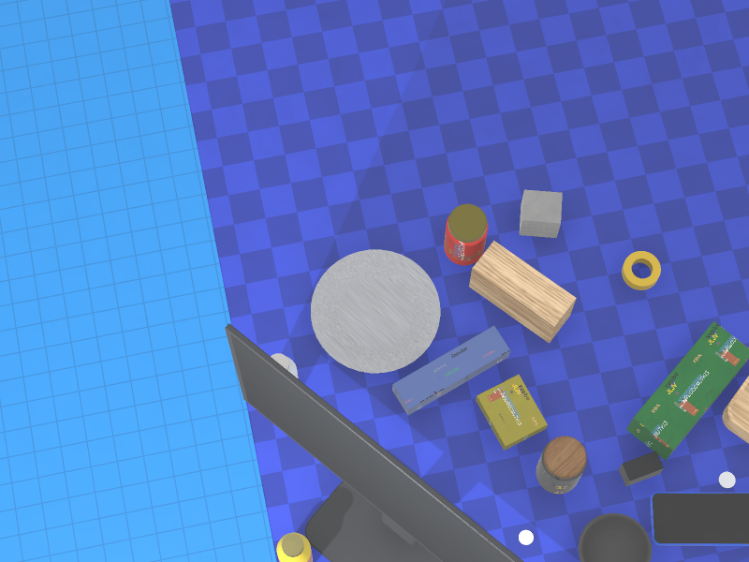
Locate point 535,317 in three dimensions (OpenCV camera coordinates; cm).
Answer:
(23.4, 5.4, 249.9)

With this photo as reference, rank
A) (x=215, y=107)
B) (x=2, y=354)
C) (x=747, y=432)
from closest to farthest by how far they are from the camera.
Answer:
(x=747, y=432), (x=215, y=107), (x=2, y=354)

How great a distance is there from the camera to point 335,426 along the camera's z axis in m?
2.077

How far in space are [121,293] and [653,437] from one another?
1418 millimetres

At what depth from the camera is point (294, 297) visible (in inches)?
101.38

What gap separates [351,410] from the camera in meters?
2.518

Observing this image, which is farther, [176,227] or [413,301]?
[176,227]

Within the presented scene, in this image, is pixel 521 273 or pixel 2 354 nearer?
pixel 521 273

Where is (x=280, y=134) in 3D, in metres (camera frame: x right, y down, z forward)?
(-0.146, -0.227, 2.661)

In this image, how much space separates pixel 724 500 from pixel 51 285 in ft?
5.247

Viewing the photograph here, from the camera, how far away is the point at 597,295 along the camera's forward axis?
8.455 ft

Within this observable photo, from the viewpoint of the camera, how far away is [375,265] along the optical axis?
8.467 feet

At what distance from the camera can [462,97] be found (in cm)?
268.2

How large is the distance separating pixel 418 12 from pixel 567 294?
55.1cm

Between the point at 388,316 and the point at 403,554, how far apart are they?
35.8cm

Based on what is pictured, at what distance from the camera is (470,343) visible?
251.5 centimetres

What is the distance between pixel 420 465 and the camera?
2.492 meters
